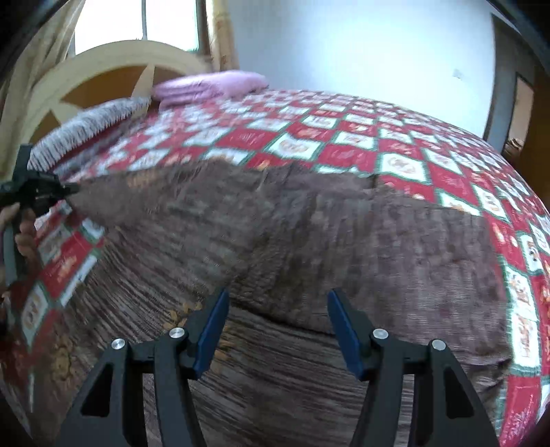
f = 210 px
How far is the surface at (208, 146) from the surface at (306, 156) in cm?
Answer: approximately 18.3cm
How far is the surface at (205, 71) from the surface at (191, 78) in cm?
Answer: approximately 49.2cm
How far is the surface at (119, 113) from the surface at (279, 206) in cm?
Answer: approximately 75.7cm
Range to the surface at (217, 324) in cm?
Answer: approximately 8.7cm
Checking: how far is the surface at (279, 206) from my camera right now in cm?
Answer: approximately 21.4cm
